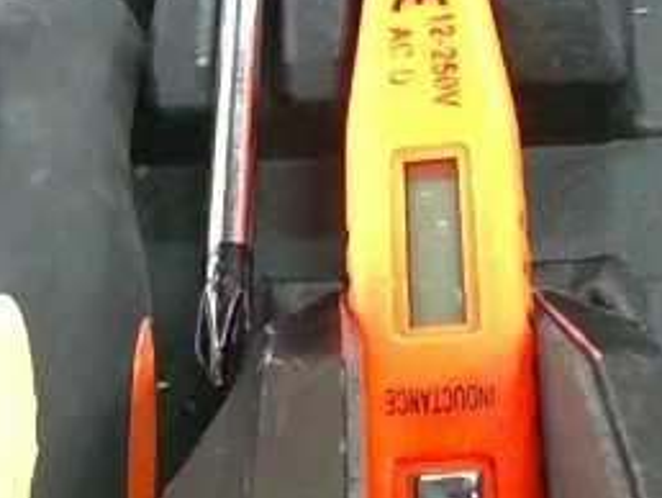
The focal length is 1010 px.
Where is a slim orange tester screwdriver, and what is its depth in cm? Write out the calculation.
Pixel: (440, 222)
Edge pixels: (350, 227), (524, 219)
Size in pixels = sqrt((524 - 350)^2 + (227 - 219)^2) = 174 px
True size ≈ 1.6 cm
Depth = focal length * true size / size in pixels = 1010 * 1.6 / 174 = 9.3 cm
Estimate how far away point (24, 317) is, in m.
0.10
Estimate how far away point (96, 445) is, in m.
0.10
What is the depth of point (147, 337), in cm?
10.7
